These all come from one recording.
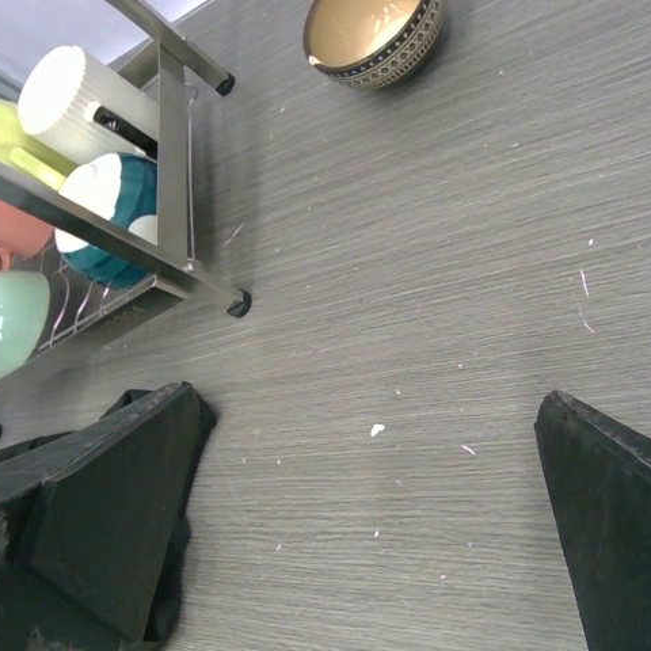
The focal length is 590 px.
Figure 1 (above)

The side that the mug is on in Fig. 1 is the left.
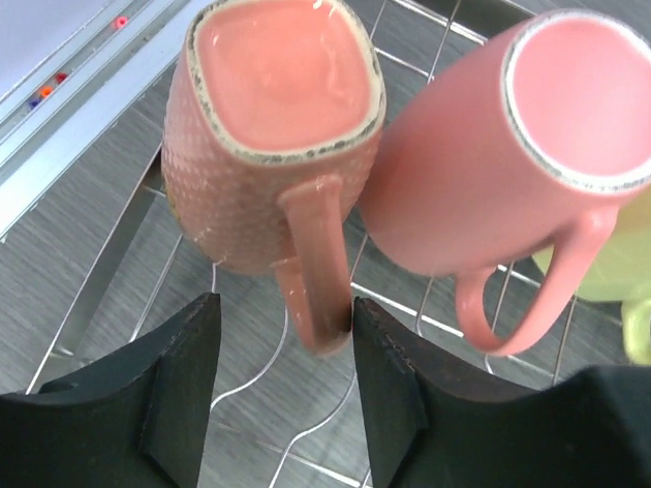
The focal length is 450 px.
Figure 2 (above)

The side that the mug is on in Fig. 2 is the right.
